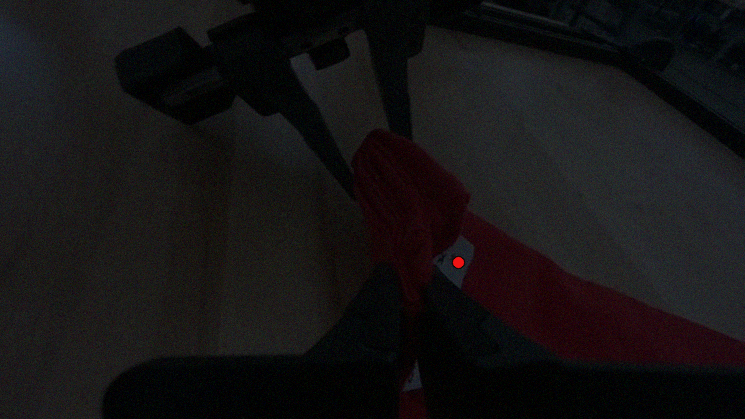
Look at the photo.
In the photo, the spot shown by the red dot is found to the right of the gripper.
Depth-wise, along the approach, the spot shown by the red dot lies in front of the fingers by 66 millimetres.
